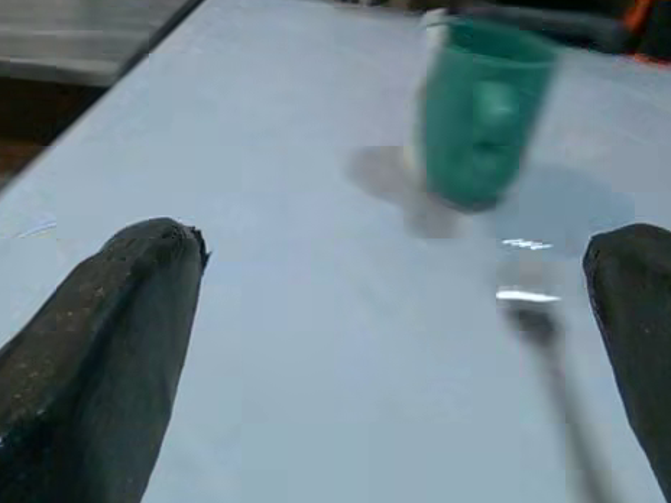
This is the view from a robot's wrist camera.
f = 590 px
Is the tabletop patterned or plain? The tabletop looks mostly plain, with no obvious pattern.
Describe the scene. A green cup stands on a pale table, with a blurry utensil lying in front of it. Two dark gripper fingers reach in from the left and right, and some dark clutter is visible at the top edge.
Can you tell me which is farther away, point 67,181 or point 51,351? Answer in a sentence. Depth comparison of point 67,181 and point 51,351: the farther is point 67,181.
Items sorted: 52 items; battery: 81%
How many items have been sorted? 52 items
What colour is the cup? The cup is green.
